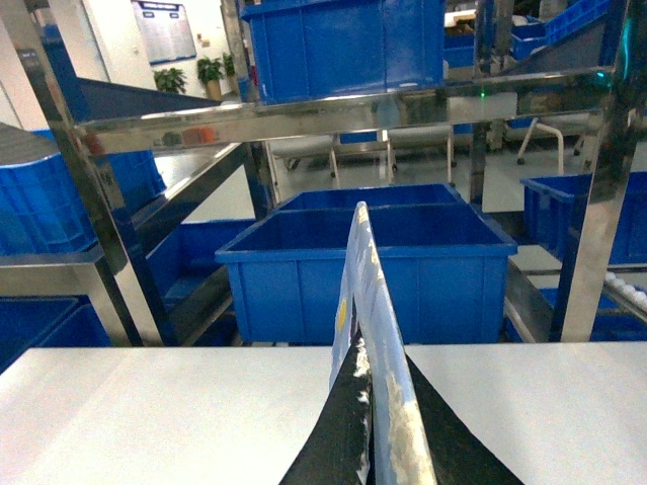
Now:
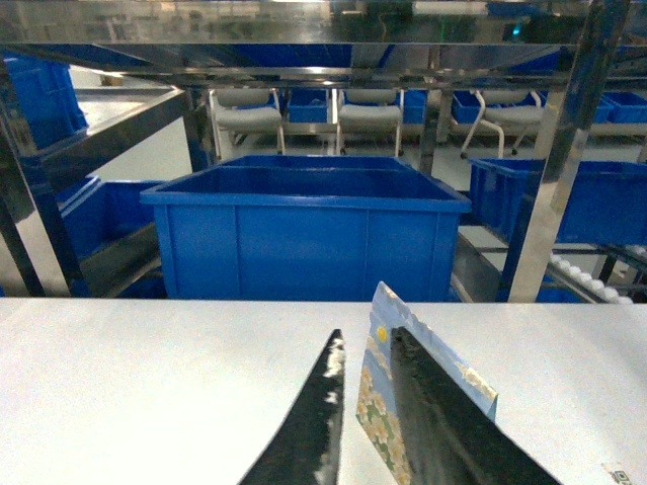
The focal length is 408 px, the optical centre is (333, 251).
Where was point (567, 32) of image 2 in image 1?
[594, 98]
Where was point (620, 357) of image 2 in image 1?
out of view
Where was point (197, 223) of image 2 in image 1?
[265, 276]
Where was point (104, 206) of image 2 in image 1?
[179, 245]
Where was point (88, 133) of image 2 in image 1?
[167, 196]
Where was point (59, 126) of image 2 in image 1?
[143, 190]
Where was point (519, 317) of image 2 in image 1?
[572, 358]
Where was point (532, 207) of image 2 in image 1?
[576, 252]
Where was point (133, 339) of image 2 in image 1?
[217, 386]
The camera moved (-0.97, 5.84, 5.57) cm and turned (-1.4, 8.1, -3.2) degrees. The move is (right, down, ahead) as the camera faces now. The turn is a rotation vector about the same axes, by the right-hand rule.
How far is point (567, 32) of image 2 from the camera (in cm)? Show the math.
Same point in image 1: (594, 98)
Lens distortion: small
With the camera's turn undone = (594, 98) rotated by (1.4, -8.1, 3.2) degrees = (528, 111)
Disparity in y = 111 - 32 = 79 px
Pixels from centre = 111 - 251 = -140 px
Depth = (focal length * move down - pixels from centre * move ahead) / disparity = (408 * 5.84 - (-140) * 5.57) / 79 = (2382.72 - (-779.8)) / 79 = 3162.52 / 79 = 40.0 cm
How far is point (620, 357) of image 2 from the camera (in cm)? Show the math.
Same point in image 1: out of view, so can't triangulate
Depth by eye ≈ 46.4 cm
